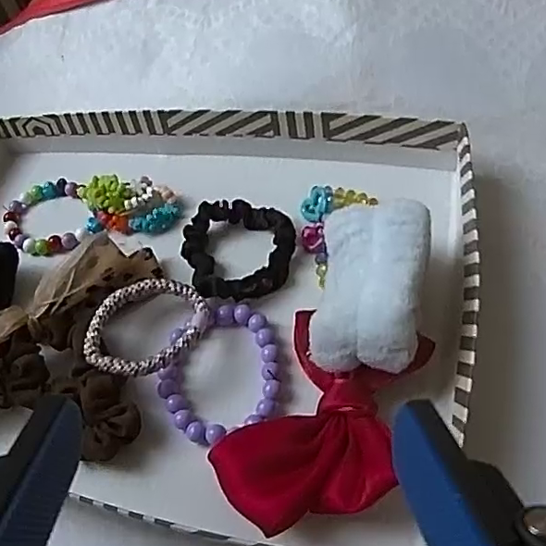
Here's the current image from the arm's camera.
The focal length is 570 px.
Query: More than 0.1 m wide: is that true of the black scrunchie at (265, 279)? Reply YES or NO.
Result: NO
Query: What's the depth to the striped tray, in m?
Result: 0.346
Query: I'm wondering how far the black scrunchie at (265, 279) is from the striped tray at (265, 158). In m, please.
Result: 0.097
Query: Is the red satin bow or is the black scrunchie at (265, 279) the farther one from the camera?
Result: black scrunchie
